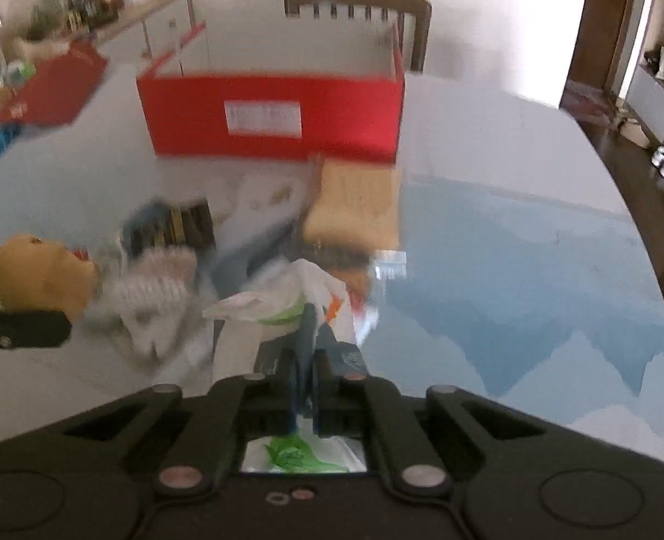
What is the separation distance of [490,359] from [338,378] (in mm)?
223

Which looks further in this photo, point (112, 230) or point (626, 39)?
point (626, 39)

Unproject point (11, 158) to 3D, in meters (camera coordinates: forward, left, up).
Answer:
(0.469, 0.485, 0.168)

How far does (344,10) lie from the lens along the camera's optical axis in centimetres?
109.8

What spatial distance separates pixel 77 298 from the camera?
0.18m

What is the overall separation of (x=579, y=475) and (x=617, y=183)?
2275mm

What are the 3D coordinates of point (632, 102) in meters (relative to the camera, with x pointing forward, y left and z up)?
(2.139, -2.137, 1.145)

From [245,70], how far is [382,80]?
0.967 ft

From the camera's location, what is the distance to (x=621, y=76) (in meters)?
2.17

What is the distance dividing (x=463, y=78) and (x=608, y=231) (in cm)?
103.0

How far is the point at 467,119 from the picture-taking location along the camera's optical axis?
512mm

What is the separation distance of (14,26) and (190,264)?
98.7 centimetres

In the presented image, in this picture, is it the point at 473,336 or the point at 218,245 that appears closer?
the point at 473,336

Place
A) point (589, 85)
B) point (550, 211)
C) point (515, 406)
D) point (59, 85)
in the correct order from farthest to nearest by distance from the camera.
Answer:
point (589, 85)
point (59, 85)
point (550, 211)
point (515, 406)

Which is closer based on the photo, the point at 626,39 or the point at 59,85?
the point at 59,85

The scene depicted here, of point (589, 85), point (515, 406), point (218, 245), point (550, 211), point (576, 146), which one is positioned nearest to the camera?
point (515, 406)

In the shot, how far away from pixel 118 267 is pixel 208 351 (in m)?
0.12

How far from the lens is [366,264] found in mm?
337

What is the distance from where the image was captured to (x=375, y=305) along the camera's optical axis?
0.32 m

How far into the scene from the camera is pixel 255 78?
1.170ft

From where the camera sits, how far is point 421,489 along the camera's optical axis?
54 millimetres

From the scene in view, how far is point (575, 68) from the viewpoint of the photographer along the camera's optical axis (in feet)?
7.69

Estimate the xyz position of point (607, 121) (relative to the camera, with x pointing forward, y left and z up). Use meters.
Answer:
(2.108, -1.805, 0.942)
